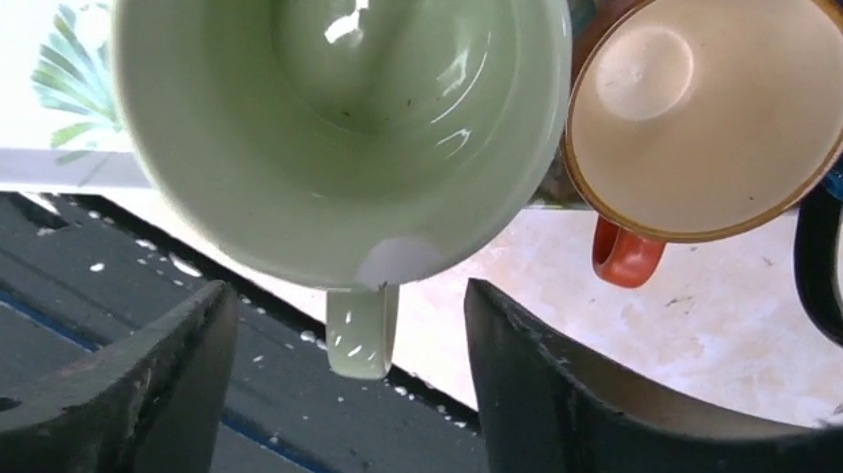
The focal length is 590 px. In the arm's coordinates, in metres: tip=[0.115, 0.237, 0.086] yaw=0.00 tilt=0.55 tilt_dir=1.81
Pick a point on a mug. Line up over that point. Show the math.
Mug: pixel (748, 150)
Spot straight below the gripper: (350, 290)
Offset right in the image: about 0.094 m
Offset up in the image: about 0.036 m
Image right, in the arm's axes = (cos(yaw), sin(yaw)) = (cos(0.00), sin(0.00)) = (1.000, 0.000)
Image up, in the arm's axes = (-sin(yaw), cos(yaw)) = (0.000, 1.000)
Move = offset right * image right + offset up * image up = 0.094 * (1.000, 0.000) + 0.036 * (0.000, 1.000) = (0.094, 0.036) m
Goal = tip + move = (0.115, 0.237) + (0.094, 0.036) = (0.209, 0.273) m
Distance to move = sqrt(0.094^2 + 0.036^2) = 0.101 m
Lined up before the move (within 0.02 m)? 0.101 >= 0.02, so no
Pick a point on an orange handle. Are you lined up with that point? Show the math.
Orange handle: pixel (627, 253)
Spot straight below the gripper: (350, 290)
Offset right in the image: about 0.070 m
Offset up in the image: about 0.008 m
Image right, in the arm's axes = (cos(yaw), sin(yaw)) = (cos(0.00), sin(0.00)) = (1.000, 0.000)
Image up, in the arm's axes = (-sin(yaw), cos(yaw)) = (0.000, 1.000)
Move = offset right * image right + offset up * image up = 0.070 * (1.000, 0.000) + 0.008 * (0.000, 1.000) = (0.070, 0.008) m
Goal = tip + move = (0.115, 0.237) + (0.070, 0.008) = (0.185, 0.245) m
Distance to move = sqrt(0.070^2 + 0.008^2) = 0.070 m
Lined up (within 0.02 m)? 0.070 >= 0.02, so no
